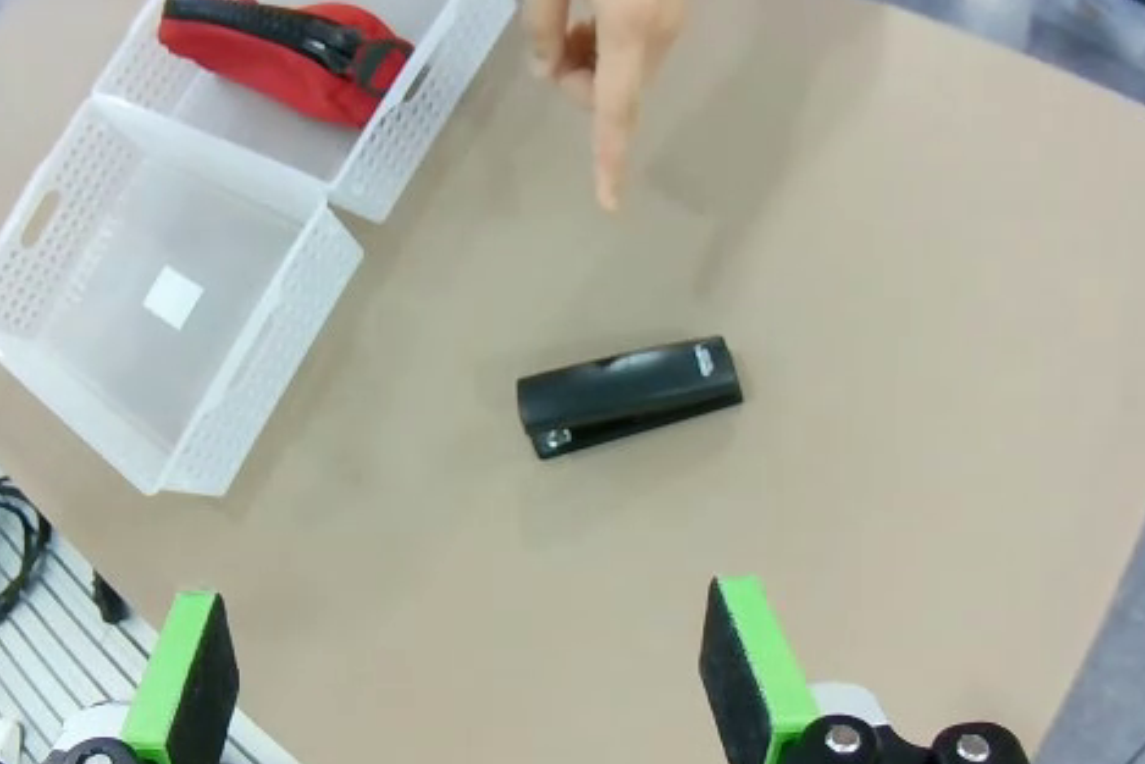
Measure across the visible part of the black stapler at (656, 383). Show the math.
Actual size ≈ 11.5 cm
Endpoints: (520, 422), (734, 361)
Size in pixels = √((734 - 520)² + (422 - 361)²) = 223 px
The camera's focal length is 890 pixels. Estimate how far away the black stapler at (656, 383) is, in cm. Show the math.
Distance from the camera = focal length × actual size / size in pixels = 890 × 11.5 / 223 = 45.9 cm
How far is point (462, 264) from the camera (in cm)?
56.1
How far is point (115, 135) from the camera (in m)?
0.688
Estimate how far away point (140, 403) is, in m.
0.630
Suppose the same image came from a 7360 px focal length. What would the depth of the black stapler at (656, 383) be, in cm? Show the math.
Distance from the camera = focal length × actual size / size in pixels = 7360 × 11.5 / 223 = 379.6 cm
